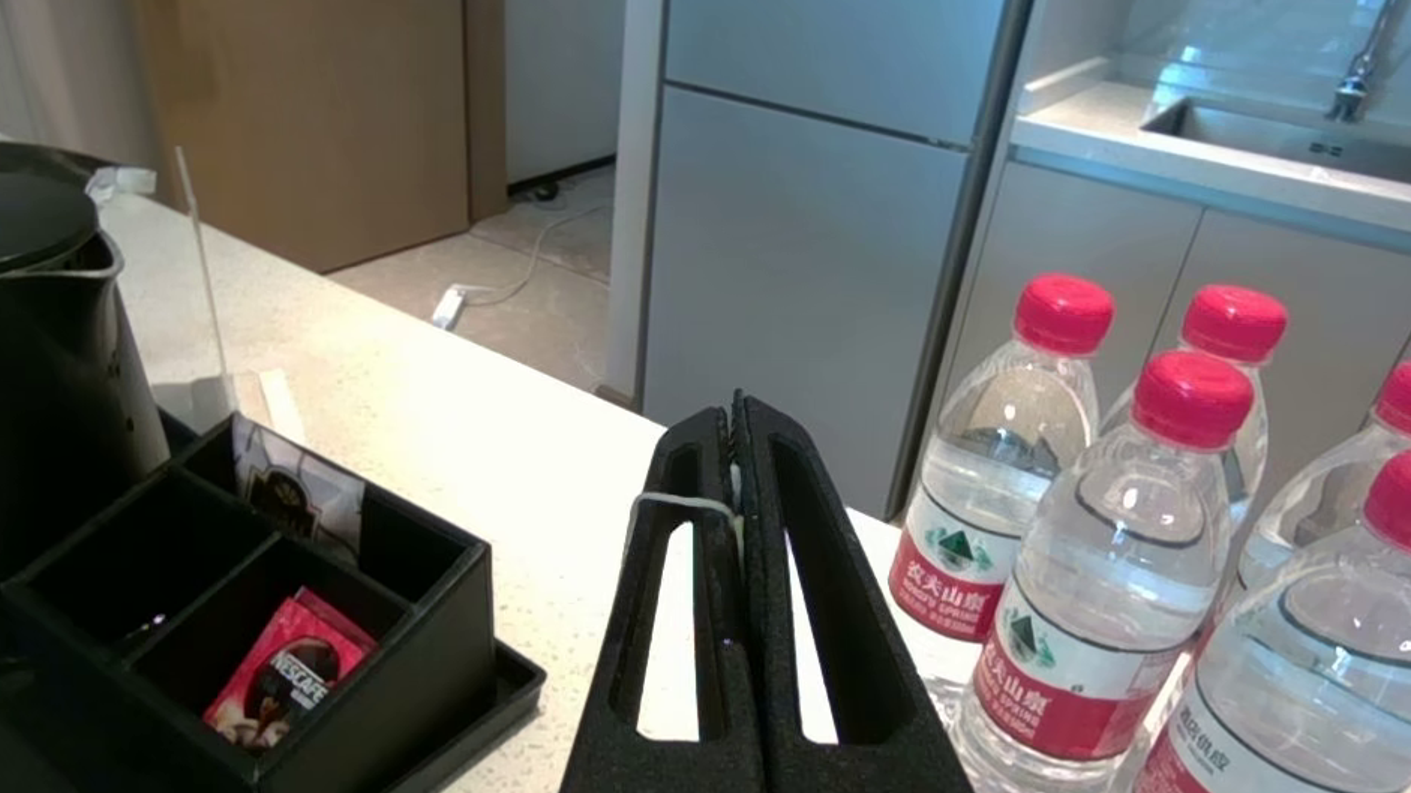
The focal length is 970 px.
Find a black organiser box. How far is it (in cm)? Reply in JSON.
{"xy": [179, 555], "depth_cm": 44.9}
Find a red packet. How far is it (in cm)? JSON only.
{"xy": [312, 645], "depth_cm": 38.5}
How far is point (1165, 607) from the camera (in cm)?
31.1
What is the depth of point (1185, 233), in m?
1.31
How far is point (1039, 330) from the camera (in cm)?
34.2
